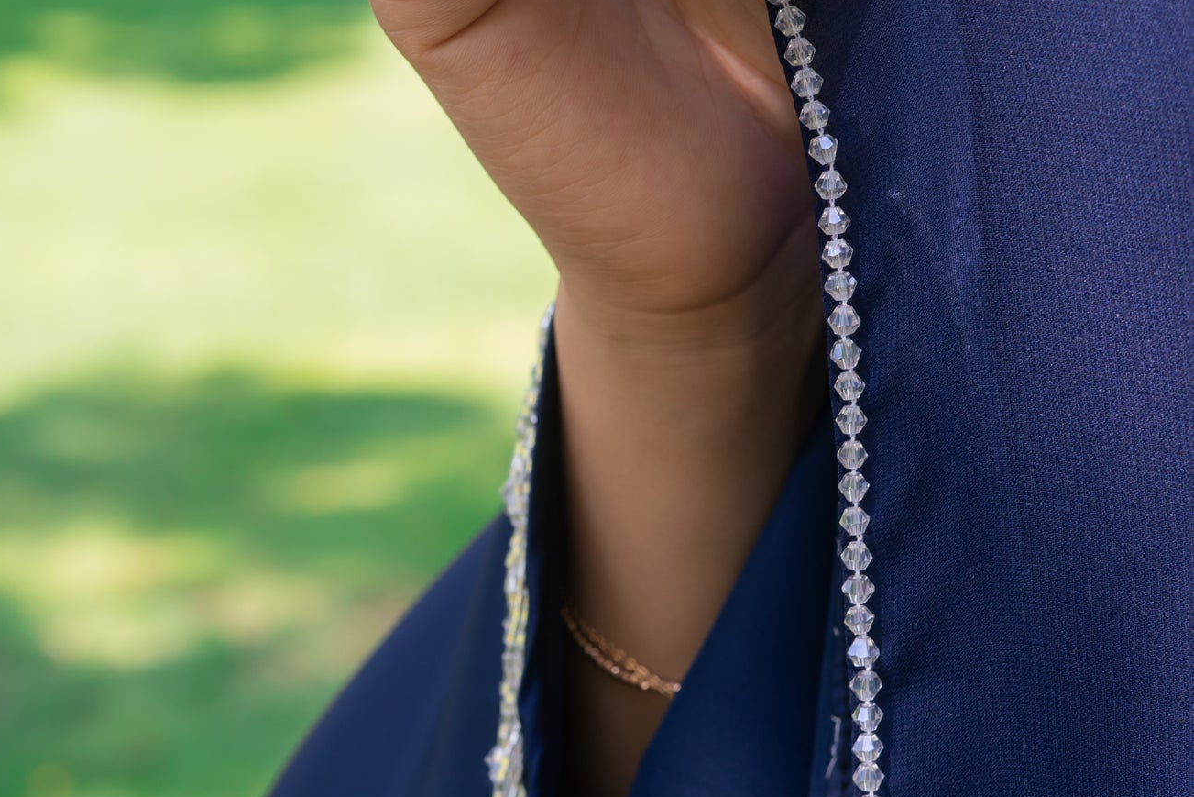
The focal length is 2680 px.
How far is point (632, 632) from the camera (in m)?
0.46
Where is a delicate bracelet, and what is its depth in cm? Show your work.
Location: (613, 655)
Endpoints: (561, 614), (676, 695)
Size in the image = sqrt((676 - 561)^2 + (695 - 614)^2) = 141 px
Physical size: about 2.4 cm
Distance from the camera = focal length * physical size / size in the image = 2680 * 2.4 / 141 = 45.6 cm
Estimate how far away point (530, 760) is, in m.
0.43
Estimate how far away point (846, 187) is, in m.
0.38
